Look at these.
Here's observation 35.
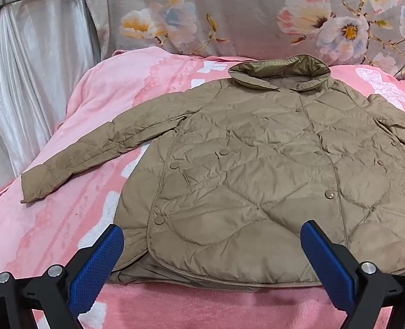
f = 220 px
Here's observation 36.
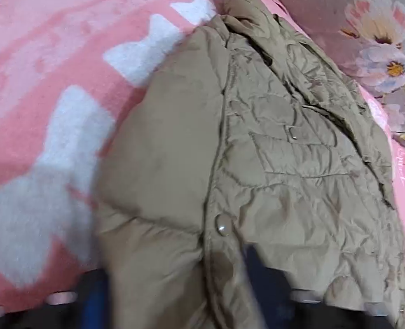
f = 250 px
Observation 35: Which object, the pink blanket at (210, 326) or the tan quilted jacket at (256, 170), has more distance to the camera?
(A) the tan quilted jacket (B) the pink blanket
(A)
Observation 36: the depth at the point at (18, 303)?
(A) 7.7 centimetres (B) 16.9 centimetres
(A)
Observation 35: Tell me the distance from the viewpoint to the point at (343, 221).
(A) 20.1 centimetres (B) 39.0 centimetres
(A)
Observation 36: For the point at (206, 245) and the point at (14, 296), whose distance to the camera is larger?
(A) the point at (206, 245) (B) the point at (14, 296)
(A)
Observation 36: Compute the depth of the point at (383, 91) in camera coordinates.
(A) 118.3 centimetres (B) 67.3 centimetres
(B)
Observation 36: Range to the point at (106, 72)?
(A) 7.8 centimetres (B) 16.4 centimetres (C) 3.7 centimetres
(B)
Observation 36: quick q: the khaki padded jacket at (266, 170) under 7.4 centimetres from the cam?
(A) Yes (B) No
(B)
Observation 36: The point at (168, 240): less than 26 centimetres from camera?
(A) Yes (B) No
(A)
